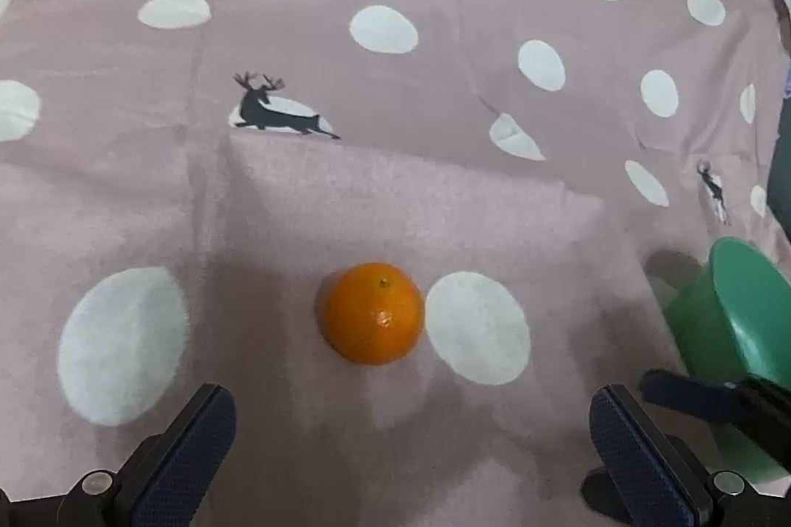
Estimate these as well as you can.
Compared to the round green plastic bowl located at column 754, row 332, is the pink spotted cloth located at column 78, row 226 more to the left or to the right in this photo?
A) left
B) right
A
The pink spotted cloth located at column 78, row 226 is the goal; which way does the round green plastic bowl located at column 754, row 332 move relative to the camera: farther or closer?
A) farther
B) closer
B
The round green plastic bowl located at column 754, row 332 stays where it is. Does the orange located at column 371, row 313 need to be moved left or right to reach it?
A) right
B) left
A
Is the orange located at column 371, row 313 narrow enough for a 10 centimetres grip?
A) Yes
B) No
A
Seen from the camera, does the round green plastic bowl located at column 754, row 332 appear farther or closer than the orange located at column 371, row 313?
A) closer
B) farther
B
